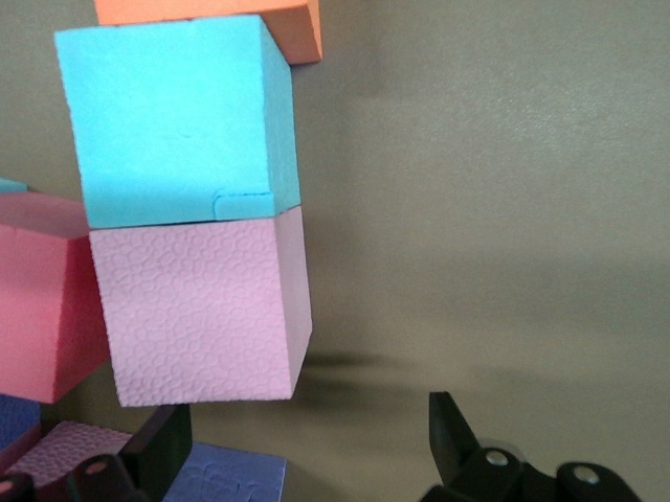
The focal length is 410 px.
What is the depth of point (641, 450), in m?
0.20
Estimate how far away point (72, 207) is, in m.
0.17
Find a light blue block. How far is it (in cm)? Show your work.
Pixel: (182, 104)
Endpoints: (170, 22), (186, 221)
Apparent size = √((186 - 170)² + (221 - 22)²) = 200 px
Real size ≈ 5.6 cm
Distance from the camera = focal length × real size / apparent size = 410 × 5.6 / 200 = 11.5 cm
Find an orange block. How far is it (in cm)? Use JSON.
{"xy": [291, 20], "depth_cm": 12.7}
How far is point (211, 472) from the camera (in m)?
0.19
